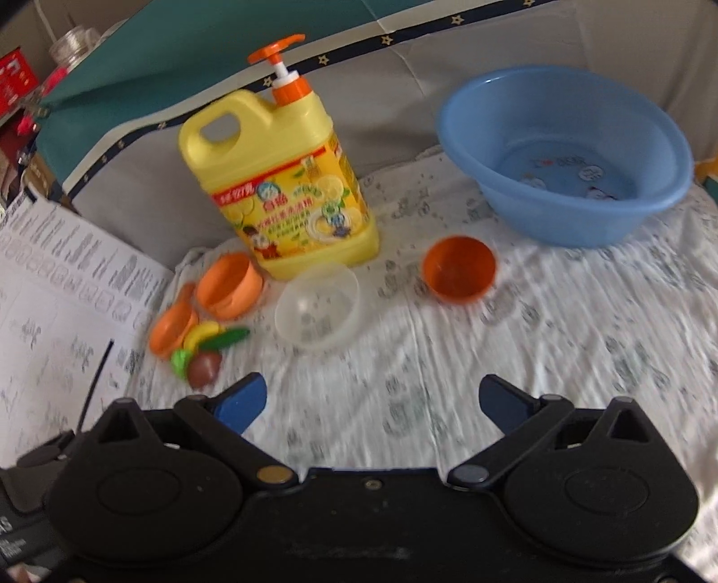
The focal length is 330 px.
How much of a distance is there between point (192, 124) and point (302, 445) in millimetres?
321

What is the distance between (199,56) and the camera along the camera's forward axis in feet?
1.111

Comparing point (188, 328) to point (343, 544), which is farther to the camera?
point (188, 328)

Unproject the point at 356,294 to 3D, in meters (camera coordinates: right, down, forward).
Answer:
(-0.015, -0.002, 0.348)

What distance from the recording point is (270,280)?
0.422m

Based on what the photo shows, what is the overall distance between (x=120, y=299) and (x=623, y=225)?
76.2 centimetres

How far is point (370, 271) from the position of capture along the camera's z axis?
364 millimetres

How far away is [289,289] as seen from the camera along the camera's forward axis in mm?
339

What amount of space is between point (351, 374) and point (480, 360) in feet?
0.379

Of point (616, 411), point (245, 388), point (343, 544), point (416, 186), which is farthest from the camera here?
point (416, 186)

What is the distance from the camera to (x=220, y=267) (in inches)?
17.16

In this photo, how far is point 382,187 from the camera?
412 mm

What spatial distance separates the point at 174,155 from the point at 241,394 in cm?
49.4

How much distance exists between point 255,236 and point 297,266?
0.061 metres

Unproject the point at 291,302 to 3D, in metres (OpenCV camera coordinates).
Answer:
(-0.084, 0.007, 0.344)

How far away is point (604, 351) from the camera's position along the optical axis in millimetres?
220

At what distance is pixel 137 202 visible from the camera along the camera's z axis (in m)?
0.502

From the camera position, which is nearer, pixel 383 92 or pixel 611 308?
pixel 611 308

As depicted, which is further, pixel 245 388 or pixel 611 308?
pixel 611 308

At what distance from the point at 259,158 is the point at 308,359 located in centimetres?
19.8

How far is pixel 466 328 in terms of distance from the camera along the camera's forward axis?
285 millimetres

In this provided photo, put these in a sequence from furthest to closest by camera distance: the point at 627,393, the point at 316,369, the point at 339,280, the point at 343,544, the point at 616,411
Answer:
1. the point at 339,280
2. the point at 316,369
3. the point at 627,393
4. the point at 616,411
5. the point at 343,544

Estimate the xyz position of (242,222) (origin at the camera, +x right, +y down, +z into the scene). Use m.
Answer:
(-0.139, -0.079, 0.335)
